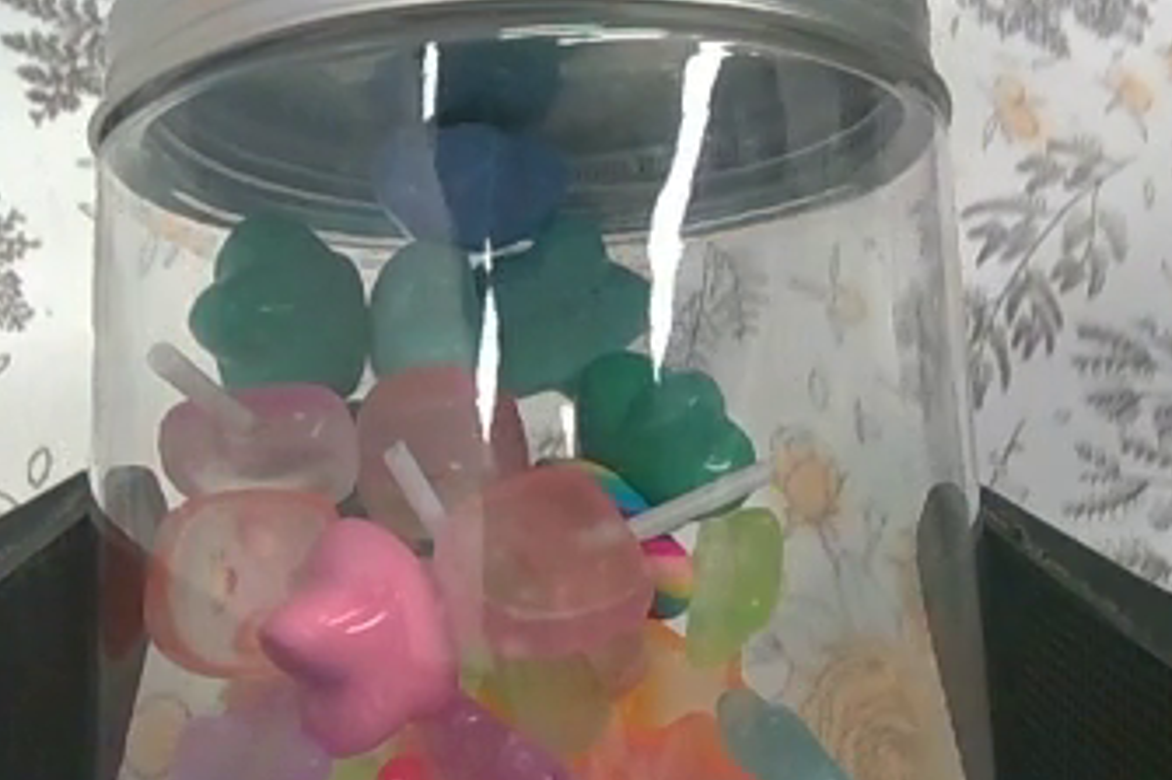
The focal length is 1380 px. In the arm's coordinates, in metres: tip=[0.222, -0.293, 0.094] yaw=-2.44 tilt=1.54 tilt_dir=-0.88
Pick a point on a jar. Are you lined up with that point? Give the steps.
Jar: pixel (523, 638)
Going straight down, the gripper lands at: (533, 504)
Offset right in the picture ≈ -0.013 m
Offset up in the picture ≈ -0.034 m
Picture right, in the arm's axes = (cos(yaw), sin(yaw)) = (cos(-2.44), sin(-2.44)) = (-0.764, -0.645)
Picture up, in the arm's axes = (-sin(yaw), cos(yaw)) = (0.645, -0.764)
Move = offset right · picture right + offset up · picture up = -0.013 · (-0.764, -0.645) + (-0.034) · (0.645, -0.764) = (-0.012, 0.034) m
New position = tip + move = (0.222, -0.293) + (-0.012, 0.034) = (0.210, -0.259) m
Length of the move = √((-0.012)² + 0.034²) = 0.036 m
Lined up (within 0.02 m)? 0.036 ≥ 0.02, so no
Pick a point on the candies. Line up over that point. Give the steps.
Candies: pixel (470, 715)
Going straight down, the gripper lands at: (533, 504)
Offset right in the picture ≈ -0.015 m
Offset up in the picture ≈ -0.038 m
Picture right, in the arm's axes = (cos(yaw), sin(yaw)) = (cos(-2.44), sin(-2.44)) = (-0.764, -0.645)
Picture up, in the arm's axes = (-sin(yaw), cos(yaw)) = (0.645, -0.764)
Move = offset right · picture right + offset up · picture up = -0.015 · (-0.764, -0.645) + (-0.038) · (0.645, -0.764) = (-0.013, 0.039) m
New position = tip + move = (0.222, -0.293) + (-0.013, 0.039) = (0.209, -0.254) m
Length of the move = √((-0.013)² + 0.039²) = 0.041 m
Lined up already (within 0.02 m)? 0.041 ≥ 0.02, so no
